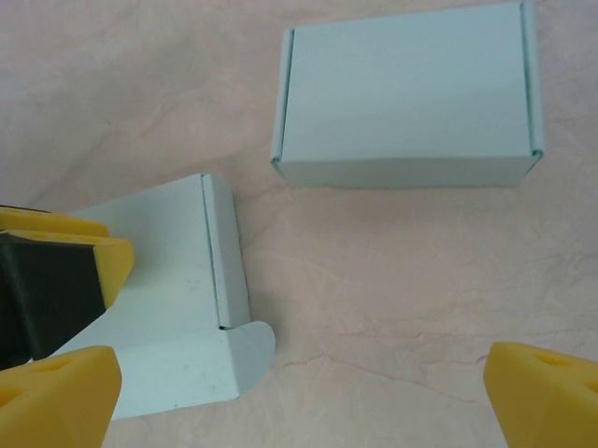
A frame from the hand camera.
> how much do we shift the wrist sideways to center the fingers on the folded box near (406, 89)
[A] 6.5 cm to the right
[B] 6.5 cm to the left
A
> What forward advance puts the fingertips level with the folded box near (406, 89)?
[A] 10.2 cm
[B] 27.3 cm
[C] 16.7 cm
C
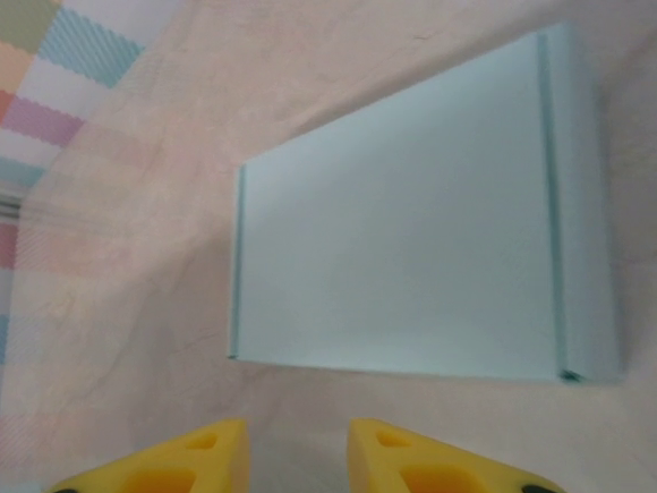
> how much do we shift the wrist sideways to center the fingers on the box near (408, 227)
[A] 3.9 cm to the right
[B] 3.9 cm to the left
A
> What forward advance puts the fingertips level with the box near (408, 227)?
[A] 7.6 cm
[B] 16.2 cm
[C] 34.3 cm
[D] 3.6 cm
A
